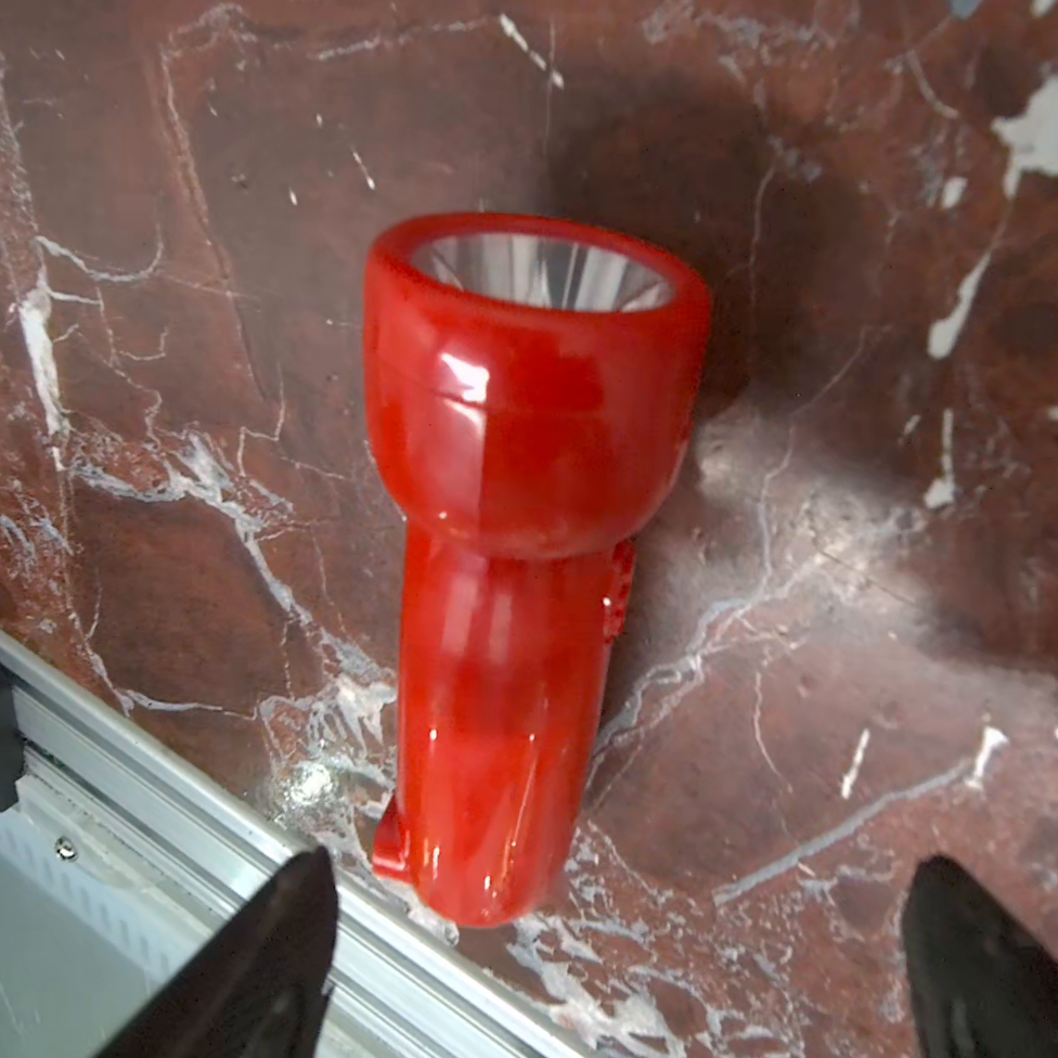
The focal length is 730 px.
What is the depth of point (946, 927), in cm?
8.4
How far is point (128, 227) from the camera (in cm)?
16.1
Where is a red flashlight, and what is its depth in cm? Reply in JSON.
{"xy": [532, 325], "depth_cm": 8.2}
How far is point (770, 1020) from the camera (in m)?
0.164
